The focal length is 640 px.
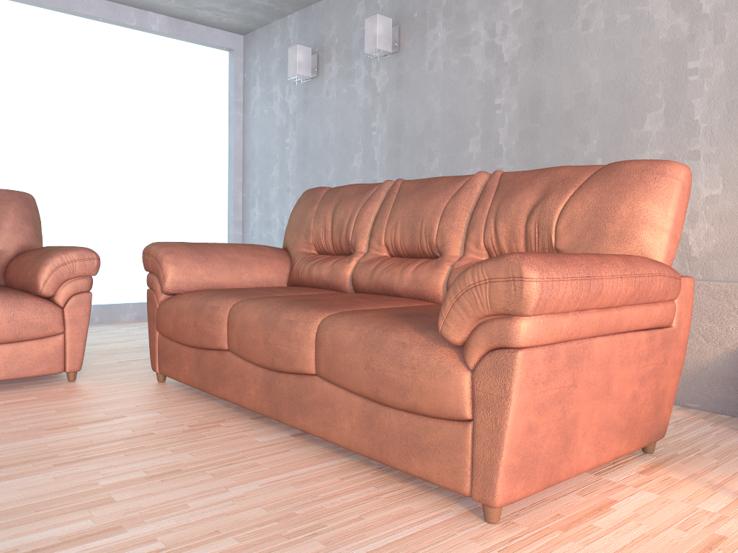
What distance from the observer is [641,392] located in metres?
1.88

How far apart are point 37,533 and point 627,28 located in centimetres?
308

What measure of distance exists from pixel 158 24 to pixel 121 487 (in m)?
4.40

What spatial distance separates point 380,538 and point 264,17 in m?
4.68

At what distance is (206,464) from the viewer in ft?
6.27

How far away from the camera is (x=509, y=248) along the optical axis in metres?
2.31

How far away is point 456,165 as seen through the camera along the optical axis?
3834mm

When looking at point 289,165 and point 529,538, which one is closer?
point 529,538

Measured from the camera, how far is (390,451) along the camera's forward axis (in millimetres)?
1757

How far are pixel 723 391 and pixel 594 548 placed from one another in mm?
1488

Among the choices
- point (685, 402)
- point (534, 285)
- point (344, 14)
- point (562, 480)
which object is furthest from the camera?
point (344, 14)

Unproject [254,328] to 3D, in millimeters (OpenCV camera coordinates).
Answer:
(-404, 184, 2248)

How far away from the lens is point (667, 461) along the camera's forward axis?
2.01m

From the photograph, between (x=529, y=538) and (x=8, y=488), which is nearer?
(x=529, y=538)

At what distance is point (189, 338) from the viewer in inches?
104

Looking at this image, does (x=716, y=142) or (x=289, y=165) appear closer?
(x=716, y=142)

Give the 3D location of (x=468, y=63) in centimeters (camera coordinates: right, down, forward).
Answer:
(58, -125, 375)

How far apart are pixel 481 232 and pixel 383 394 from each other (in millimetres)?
888

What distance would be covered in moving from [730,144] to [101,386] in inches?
115

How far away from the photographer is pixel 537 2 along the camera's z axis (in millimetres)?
3388

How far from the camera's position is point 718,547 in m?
1.44

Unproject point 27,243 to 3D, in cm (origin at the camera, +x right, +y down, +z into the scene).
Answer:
(-180, -18, 336)

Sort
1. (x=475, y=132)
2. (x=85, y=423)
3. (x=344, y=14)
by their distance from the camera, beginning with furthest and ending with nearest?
(x=344, y=14)
(x=475, y=132)
(x=85, y=423)
